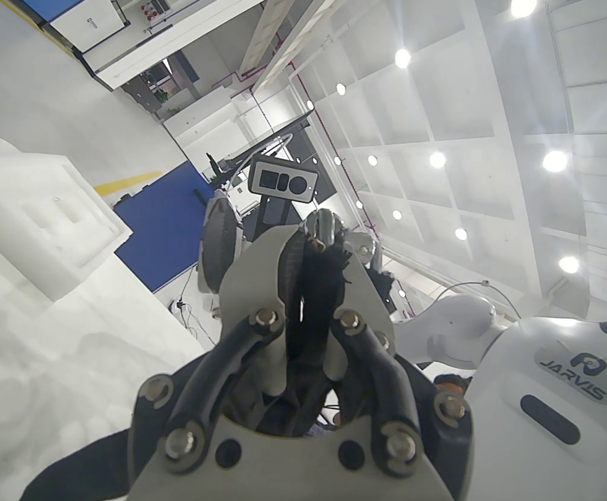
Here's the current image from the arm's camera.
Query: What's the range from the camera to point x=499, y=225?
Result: ~14.9 feet
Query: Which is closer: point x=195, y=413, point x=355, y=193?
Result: Point x=195, y=413
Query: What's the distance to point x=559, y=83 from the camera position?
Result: ~9.0 feet
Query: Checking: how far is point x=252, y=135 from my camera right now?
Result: ~24.9 feet
